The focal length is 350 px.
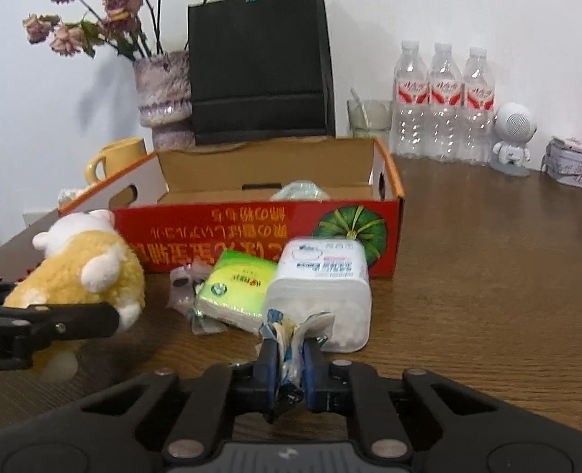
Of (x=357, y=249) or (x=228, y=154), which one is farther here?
(x=228, y=154)

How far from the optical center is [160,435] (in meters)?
0.066

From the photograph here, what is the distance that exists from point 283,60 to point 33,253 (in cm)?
50.4

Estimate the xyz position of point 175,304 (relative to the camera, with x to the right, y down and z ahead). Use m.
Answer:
(-0.095, 0.055, 0.268)

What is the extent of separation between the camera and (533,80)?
0.510m

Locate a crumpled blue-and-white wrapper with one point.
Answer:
[288,339]

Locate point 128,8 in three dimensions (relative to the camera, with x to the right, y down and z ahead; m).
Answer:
(-0.289, -0.419, 0.473)

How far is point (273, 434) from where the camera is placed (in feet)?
0.542

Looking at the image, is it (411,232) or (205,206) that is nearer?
(205,206)

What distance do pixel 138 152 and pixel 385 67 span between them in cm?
51.3

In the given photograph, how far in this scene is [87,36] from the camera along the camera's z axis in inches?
20.71

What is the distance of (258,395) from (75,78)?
106.8 centimetres

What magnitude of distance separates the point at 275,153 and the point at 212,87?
23.7cm

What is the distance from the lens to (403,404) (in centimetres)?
8.0

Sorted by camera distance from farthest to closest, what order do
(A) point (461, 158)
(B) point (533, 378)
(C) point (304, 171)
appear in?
(A) point (461, 158)
(C) point (304, 171)
(B) point (533, 378)

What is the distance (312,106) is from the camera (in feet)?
1.848

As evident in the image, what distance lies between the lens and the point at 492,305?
24.2 cm

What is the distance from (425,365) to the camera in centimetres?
19.9
